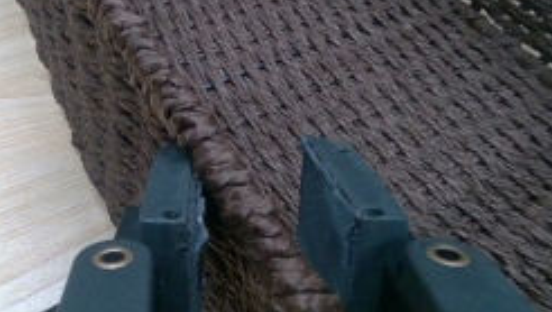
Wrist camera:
Relative to the camera, the spot at pixel (539,171) sits at a depth of 25 centimetres.
Relative to the camera, the spot at pixel (532,164) sits at a depth of 25 centimetres.
Relative to the camera, the spot at pixel (387,135) sits at a depth of 25 centimetres.
Relative to the camera, the spot at pixel (292,147) sits at a depth of 23 centimetres.
Relative to the camera, the spot at pixel (37,135) sits at a depth of 22 centimetres.
Relative to the camera, the spot at pixel (279,57) sits at a depth of 27 centimetres.
Going straight from the spot at pixel (539,171) to the spot at pixel (37,135) covers 24 centimetres.
